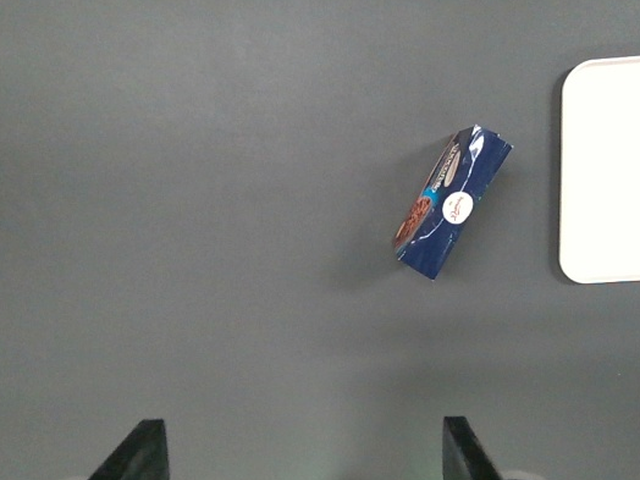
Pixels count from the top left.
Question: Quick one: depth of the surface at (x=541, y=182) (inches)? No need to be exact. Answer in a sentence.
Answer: The depth of the surface at (x=541, y=182) is 21 in.

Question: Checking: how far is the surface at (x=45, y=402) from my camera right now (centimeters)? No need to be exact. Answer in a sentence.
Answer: The distance from the camera to the surface at (x=45, y=402) is 65 cm.

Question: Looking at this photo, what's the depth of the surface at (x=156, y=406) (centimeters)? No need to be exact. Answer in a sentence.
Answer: Along the camera's viewing axis, the surface at (x=156, y=406) is 65 cm out.

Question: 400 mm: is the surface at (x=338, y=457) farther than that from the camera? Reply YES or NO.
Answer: YES

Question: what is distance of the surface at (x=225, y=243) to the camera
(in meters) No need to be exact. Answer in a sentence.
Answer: Measured from the camera, the surface at (x=225, y=243) is 0.59 m away.

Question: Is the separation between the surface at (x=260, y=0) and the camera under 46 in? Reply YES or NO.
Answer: YES

